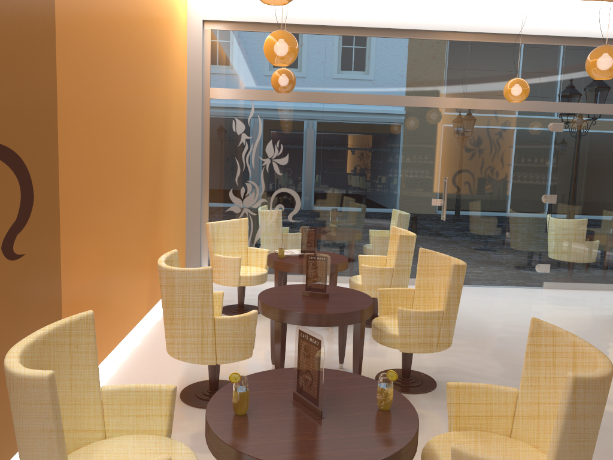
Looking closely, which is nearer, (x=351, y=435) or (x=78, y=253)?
(x=351, y=435)

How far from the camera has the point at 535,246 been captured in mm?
7593

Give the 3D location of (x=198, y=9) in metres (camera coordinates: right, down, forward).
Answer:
(-1.42, -2.88, 6.96)

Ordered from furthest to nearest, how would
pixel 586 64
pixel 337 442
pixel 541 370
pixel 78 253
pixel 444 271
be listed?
pixel 586 64, pixel 444 271, pixel 78 253, pixel 541 370, pixel 337 442

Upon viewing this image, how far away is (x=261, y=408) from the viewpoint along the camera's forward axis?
7.17 ft

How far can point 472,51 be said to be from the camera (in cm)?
722

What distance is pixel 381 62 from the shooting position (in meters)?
7.20

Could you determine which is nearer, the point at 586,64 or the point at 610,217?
the point at 586,64

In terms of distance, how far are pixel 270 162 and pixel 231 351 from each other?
4.20m

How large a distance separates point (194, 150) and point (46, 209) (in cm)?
421

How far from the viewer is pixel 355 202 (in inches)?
293

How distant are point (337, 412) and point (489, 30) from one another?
21.1 feet

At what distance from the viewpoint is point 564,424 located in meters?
1.80

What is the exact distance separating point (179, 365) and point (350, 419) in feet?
8.42

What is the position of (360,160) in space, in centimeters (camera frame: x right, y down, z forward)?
(75, -96, 736)

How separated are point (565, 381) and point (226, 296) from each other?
519 cm

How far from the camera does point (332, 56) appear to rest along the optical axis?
7174 mm

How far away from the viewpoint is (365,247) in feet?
24.7

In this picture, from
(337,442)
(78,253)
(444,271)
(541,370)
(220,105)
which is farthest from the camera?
(220,105)

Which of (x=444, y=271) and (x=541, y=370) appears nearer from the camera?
(x=541, y=370)

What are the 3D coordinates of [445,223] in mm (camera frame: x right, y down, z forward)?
(1970, -89, 7515)

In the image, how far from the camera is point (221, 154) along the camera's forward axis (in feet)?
23.9

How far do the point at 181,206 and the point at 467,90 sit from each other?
419 cm
